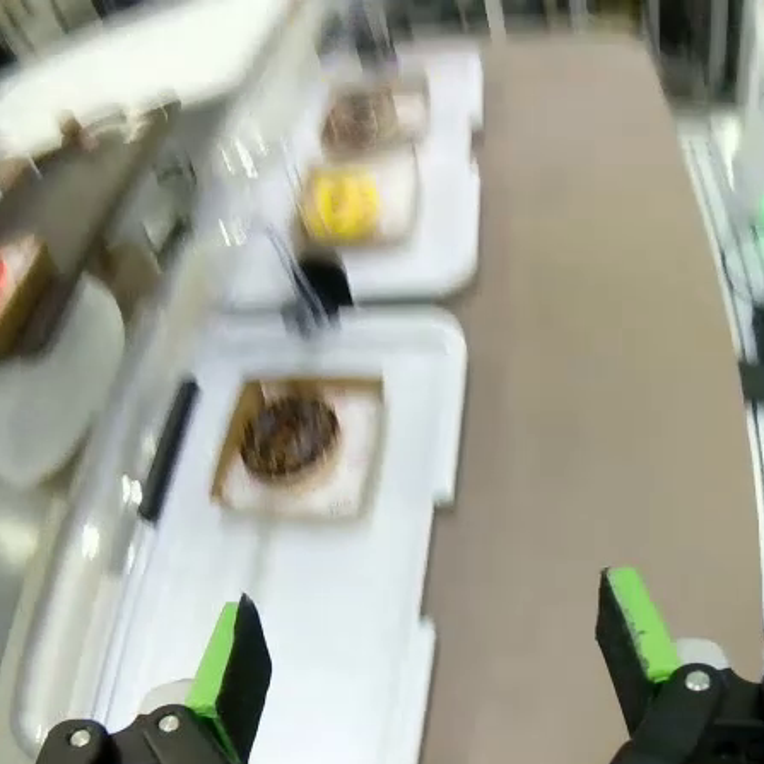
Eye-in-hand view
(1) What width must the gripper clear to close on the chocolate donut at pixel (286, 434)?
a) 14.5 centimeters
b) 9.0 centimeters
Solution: b
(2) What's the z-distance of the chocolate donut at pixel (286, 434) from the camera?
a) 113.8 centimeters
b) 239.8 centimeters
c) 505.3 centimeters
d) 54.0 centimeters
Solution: d
